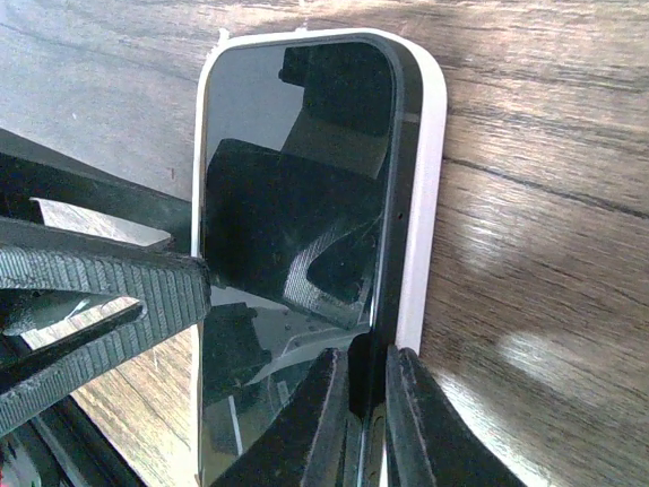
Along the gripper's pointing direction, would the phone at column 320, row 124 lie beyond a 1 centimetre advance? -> yes
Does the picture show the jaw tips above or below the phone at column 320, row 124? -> below
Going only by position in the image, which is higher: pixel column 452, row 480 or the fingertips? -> the fingertips
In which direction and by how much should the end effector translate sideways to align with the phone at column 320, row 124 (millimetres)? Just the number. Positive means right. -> -10
